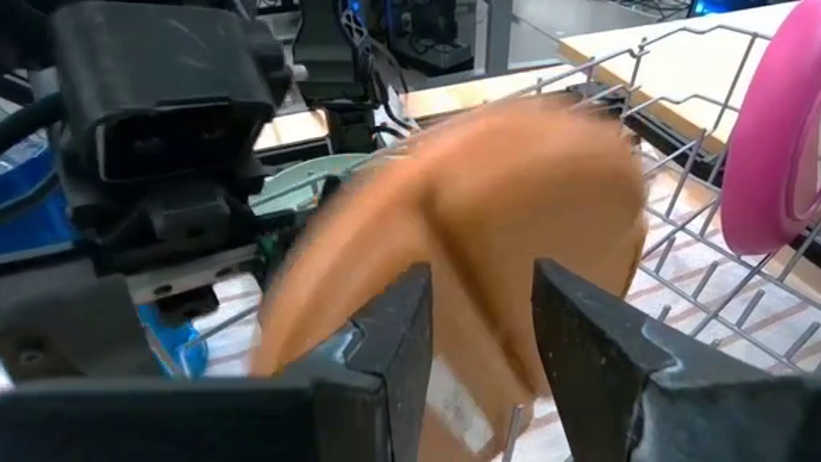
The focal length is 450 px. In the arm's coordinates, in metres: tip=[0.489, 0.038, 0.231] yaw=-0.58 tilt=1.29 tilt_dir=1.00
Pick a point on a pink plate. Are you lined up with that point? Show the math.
Pink plate: at (799, 112)
Where the gripper would land, going straight down: (484, 282)
Offset right in the image ≈ 0.203 m
Offset up in the image ≈ 0.171 m
Image right, in the arm's axes = (cos(yaw), sin(yaw)) = (cos(-0.58), sin(-0.58)) = (0.836, -0.548)
Image up, in the arm's axes = (-sin(yaw), cos(yaw)) = (0.548, 0.836)
Move = offset right × image right + offset up × image up = 0.203 × (0.836, -0.548) + 0.171 × (0.548, 0.836) = (0.263, 0.032) m
Target = tip + move = (0.489, 0.038) + (0.263, 0.032) = (0.752, 0.070) m
Distance to move = √(0.263² + 0.032²) = 0.265 m
Lined up (within 0.02 m)? 0.265 ≥ 0.02, so no
